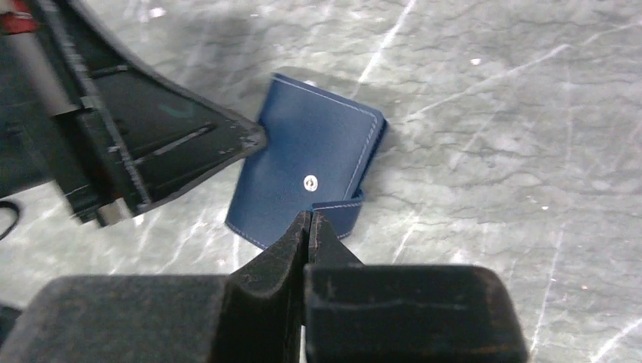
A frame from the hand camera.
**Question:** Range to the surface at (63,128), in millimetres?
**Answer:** 124 mm

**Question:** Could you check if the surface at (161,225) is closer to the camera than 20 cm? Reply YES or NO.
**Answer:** NO

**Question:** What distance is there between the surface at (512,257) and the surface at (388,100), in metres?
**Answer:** 0.124 m

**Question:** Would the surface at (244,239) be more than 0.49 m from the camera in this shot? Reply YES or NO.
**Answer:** NO

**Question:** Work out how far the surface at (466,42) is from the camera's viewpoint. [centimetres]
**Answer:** 18.5 cm

